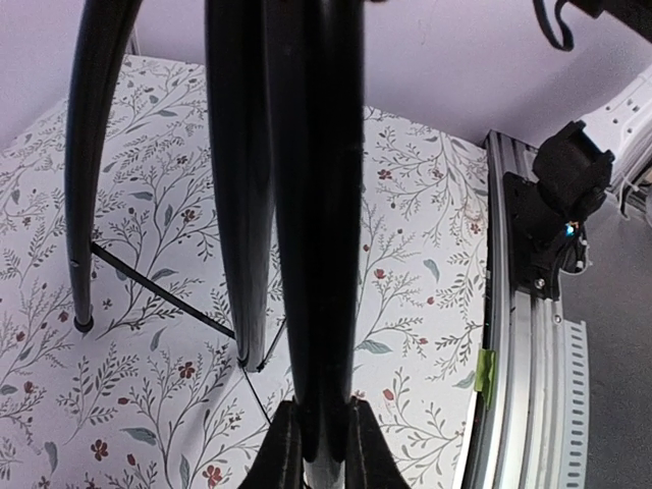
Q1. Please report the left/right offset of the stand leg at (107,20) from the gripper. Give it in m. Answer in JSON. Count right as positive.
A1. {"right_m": -0.047}

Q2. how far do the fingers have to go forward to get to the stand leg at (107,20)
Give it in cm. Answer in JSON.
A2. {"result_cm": 0.7}

